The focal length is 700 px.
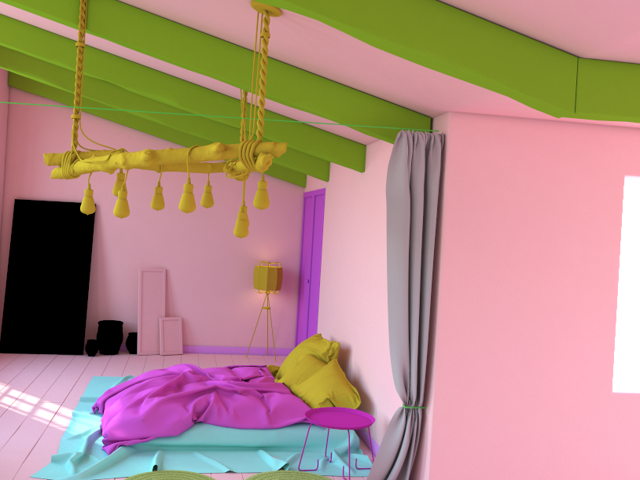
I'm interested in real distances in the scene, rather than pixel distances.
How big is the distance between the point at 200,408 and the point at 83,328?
4.38m

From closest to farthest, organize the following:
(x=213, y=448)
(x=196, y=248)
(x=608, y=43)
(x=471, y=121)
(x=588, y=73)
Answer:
(x=608, y=43), (x=588, y=73), (x=471, y=121), (x=213, y=448), (x=196, y=248)

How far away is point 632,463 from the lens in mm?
5417

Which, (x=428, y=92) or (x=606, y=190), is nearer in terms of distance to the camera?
(x=428, y=92)

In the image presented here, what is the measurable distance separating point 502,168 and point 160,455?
12.0ft

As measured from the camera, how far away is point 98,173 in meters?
10.4

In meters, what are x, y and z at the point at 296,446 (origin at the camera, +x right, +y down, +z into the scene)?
(-0.22, 1.88, 6.37)

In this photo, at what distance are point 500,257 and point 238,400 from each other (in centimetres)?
283

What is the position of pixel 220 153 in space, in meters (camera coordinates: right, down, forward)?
(-0.58, -0.51, 4.04)

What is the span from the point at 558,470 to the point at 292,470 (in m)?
2.07

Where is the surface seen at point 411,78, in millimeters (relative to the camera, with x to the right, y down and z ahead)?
(599, -1058, 4568)

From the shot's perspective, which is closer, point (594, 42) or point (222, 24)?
point (594, 42)

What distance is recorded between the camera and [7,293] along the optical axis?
9878 mm

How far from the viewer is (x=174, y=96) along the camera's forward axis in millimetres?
6949

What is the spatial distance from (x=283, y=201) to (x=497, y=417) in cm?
631

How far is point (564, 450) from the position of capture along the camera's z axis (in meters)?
5.31

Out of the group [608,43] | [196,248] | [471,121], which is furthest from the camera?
[196,248]

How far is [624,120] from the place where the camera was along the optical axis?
355 centimetres

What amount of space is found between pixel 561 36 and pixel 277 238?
794 cm

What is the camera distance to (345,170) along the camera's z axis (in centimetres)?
823

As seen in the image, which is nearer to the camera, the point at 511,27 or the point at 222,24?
the point at 511,27

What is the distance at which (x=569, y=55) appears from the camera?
11.1 feet

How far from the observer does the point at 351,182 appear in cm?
793
